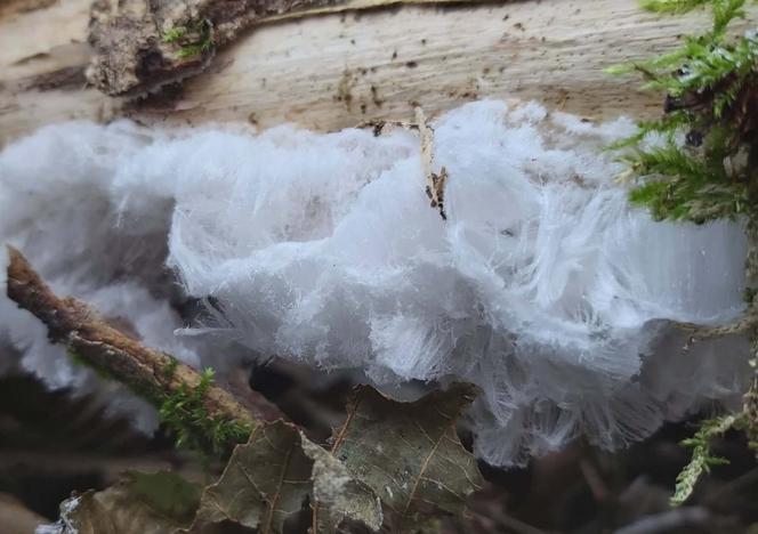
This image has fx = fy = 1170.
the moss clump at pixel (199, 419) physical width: 15 mm
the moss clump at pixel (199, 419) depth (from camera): 215 mm
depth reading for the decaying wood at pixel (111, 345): 215 mm
